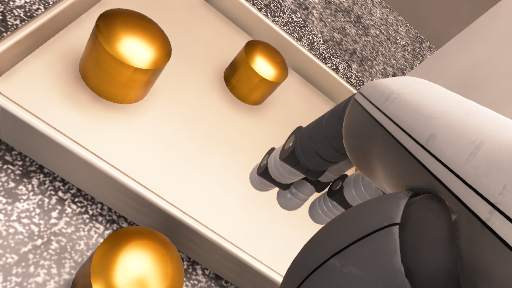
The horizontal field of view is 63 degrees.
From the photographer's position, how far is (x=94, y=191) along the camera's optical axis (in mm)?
415

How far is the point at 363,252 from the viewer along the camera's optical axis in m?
0.101

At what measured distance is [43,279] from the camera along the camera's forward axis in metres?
0.365

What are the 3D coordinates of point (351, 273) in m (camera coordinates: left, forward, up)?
(-0.023, 0.101, -0.031)

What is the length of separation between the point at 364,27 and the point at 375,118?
3.174 feet

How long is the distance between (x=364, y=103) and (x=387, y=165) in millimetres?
36

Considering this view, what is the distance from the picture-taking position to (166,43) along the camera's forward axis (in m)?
0.477

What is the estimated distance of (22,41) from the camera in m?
0.417

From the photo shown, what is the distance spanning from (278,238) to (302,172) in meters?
0.306

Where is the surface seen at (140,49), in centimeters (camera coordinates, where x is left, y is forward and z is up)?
(12.2, 44.5, 10.0)

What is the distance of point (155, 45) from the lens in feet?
1.504

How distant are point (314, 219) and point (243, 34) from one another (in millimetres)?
482

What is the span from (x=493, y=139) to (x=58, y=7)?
47.2cm

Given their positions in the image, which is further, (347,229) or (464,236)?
(347,229)

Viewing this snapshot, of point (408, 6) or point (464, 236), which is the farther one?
point (408, 6)

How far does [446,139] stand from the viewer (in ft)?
0.350

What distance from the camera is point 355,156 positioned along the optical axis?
15.0 cm

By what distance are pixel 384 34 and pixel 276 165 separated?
95.1 centimetres

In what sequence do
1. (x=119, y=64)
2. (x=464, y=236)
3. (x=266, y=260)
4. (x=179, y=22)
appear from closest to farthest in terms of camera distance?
(x=464, y=236) < (x=119, y=64) < (x=266, y=260) < (x=179, y=22)

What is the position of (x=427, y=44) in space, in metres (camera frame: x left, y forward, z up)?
(-0.501, 1.233, 0.291)

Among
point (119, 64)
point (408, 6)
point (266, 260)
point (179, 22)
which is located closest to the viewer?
point (119, 64)

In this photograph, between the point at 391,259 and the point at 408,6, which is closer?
the point at 391,259

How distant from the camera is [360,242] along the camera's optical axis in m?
0.102
